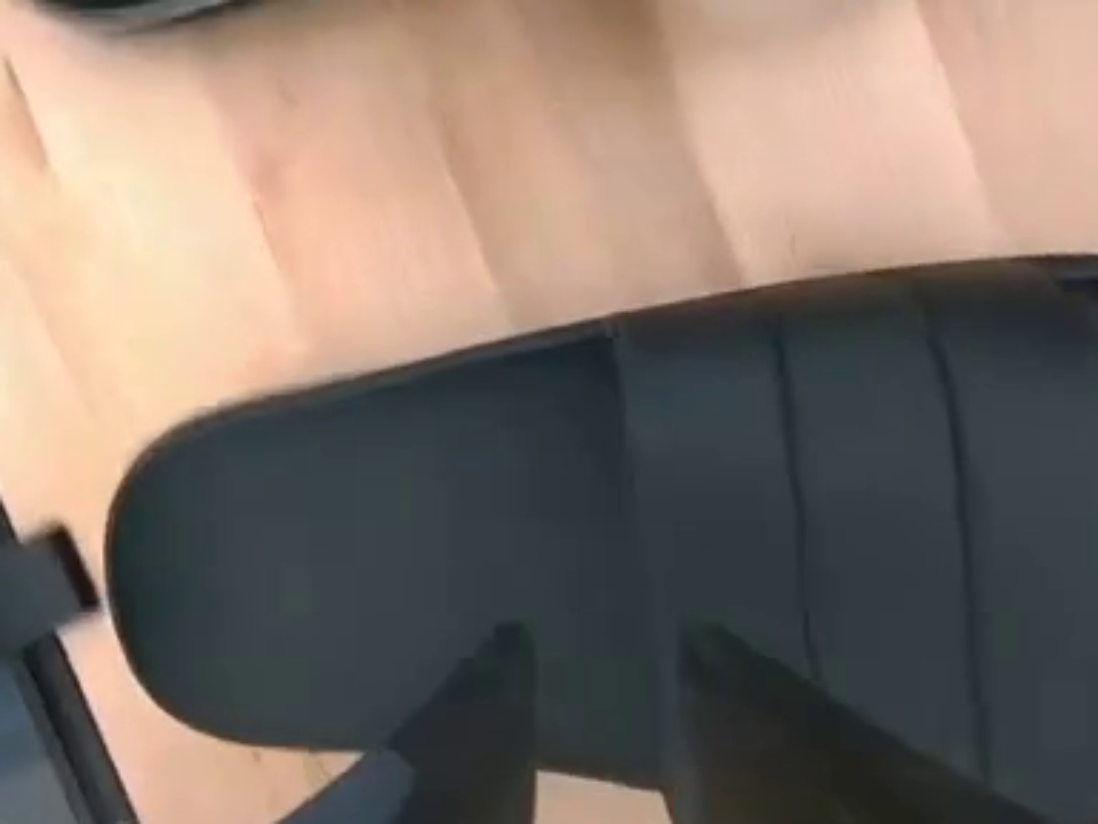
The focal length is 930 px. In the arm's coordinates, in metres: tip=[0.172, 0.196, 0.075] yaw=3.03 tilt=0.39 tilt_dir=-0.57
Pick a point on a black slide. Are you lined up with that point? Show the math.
Black slide: pixel (824, 530)
Going straight down, the gripper lands at: (689, 560)
Gap right in the picture ≈ 0.020 m
Gap up in the picture ≈ 0.006 m
Picture right, in the arm's axes = (cos(yaw), sin(yaw)) = (cos(3.03), sin(3.03)) = (-0.994, 0.111)
Picture up, in the arm's axes = (-sin(yaw), cos(yaw)) = (-0.111, -0.994)
Move = gap right × picture right + gap up × picture up = 0.020 × (-0.994, 0.111) + 0.006 × (-0.111, -0.994) = (-0.021, -0.004) m
Goal = tip + move = (0.172, 0.196) + (-0.021, -0.004) = (0.151, 0.192) m
Length of the move = √((-0.021)² + (-0.004)²) = 0.021 m
Lined up (within 0.02 m)? 0.021 ≥ 0.02, so no
